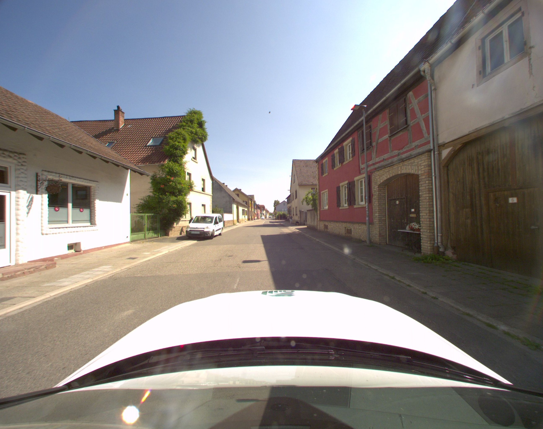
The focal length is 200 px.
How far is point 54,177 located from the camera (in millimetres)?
7184

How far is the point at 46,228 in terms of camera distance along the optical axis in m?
6.91

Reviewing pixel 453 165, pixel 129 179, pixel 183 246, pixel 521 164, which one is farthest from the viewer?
pixel 129 179

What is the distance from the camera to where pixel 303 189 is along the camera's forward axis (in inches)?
1185

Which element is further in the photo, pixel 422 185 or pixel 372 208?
pixel 372 208

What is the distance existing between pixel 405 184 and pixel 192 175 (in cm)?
1688

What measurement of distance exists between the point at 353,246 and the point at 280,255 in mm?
3623

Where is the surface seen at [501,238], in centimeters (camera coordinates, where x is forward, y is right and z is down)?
(487, 543, 59)

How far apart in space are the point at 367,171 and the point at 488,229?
5.65 m

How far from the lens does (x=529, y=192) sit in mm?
4346

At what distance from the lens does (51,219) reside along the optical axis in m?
7.19

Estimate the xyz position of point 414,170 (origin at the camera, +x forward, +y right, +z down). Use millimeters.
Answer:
(7000, 4777, -1467)

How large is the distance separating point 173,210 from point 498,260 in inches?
675

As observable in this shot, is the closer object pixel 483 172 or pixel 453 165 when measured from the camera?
pixel 483 172

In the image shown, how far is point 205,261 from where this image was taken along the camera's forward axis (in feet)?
22.5

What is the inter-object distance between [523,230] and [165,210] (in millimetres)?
16516

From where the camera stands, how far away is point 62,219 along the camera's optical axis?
770cm

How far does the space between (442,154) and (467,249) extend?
9.19ft

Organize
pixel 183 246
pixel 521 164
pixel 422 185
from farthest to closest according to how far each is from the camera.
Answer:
pixel 183 246 → pixel 422 185 → pixel 521 164

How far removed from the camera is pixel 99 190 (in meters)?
9.27

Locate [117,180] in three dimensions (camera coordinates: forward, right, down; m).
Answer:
(10.47, -8.16, -1.67)

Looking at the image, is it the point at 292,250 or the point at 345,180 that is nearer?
the point at 292,250

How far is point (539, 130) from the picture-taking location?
4.17 metres
